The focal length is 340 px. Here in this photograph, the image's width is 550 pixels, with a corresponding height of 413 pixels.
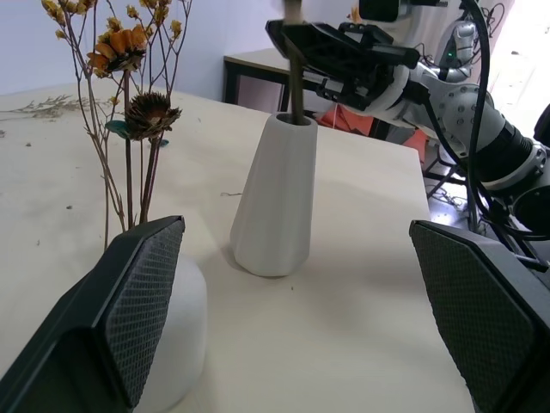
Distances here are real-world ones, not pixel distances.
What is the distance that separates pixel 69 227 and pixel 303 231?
0.786 feet

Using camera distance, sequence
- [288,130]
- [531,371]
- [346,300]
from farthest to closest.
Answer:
[346,300] > [288,130] > [531,371]

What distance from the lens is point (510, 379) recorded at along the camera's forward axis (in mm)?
61

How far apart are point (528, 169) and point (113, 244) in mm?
372

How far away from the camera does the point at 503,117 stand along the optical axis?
31.2cm

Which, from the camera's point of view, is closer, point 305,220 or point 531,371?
point 531,371

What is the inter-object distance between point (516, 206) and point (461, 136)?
0.312 feet

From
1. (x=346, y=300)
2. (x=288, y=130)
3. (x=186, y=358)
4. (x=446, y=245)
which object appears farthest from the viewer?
(x=346, y=300)

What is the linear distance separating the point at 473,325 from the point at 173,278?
7.6 centimetres

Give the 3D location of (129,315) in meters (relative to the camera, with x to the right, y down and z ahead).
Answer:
(-0.028, 0.021, 0.066)

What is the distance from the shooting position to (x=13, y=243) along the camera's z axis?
31.6 centimetres

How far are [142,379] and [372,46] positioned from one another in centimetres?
27.9

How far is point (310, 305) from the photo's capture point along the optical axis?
0.30 metres

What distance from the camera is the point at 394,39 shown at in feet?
0.93

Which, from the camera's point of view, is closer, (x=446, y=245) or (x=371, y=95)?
(x=446, y=245)

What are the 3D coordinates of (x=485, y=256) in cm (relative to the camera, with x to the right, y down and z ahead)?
(4.5, 1.0, 7.0)

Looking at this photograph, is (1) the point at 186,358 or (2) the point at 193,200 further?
(2) the point at 193,200

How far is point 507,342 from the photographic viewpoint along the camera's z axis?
6.2 cm

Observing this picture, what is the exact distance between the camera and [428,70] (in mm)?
324

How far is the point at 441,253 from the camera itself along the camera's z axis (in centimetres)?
8.5

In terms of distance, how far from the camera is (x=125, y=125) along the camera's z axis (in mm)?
177

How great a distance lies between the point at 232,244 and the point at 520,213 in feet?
0.95

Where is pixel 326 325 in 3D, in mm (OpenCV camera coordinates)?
(46, 97, 277)
